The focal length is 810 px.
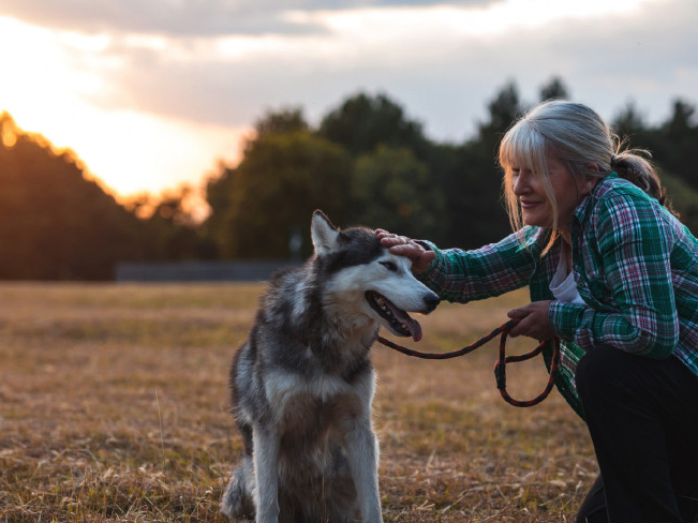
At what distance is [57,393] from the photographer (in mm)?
8338

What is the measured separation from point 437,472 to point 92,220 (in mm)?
56856

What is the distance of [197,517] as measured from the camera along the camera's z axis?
4.23 m

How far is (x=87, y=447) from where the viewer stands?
19.3 feet

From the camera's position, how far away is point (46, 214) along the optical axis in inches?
2258

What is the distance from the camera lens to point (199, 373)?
9975mm

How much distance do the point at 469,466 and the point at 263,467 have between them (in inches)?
81.2

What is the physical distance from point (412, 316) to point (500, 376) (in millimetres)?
573

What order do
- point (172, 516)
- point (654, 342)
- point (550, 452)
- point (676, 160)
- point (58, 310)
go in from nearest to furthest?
1. point (654, 342)
2. point (172, 516)
3. point (550, 452)
4. point (58, 310)
5. point (676, 160)

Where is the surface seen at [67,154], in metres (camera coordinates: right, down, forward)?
(-21.92, -8.29, 64.29)

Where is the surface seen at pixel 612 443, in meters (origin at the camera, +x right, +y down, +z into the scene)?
(1.18, 0.81, 3.59)

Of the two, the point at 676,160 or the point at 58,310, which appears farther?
the point at 676,160

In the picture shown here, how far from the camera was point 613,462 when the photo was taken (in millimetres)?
3605

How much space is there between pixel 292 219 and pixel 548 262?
5335cm

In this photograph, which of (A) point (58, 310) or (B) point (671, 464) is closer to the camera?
(B) point (671, 464)

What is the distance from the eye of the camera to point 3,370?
33.1ft

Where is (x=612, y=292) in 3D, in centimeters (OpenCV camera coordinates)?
(119, 14, 364)

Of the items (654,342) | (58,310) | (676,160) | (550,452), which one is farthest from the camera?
(676,160)

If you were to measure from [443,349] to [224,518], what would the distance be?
29.7 ft

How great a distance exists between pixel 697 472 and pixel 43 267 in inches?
2264

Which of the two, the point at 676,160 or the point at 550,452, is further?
the point at 676,160

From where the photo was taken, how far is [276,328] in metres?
4.09

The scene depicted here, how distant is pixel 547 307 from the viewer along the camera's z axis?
382cm
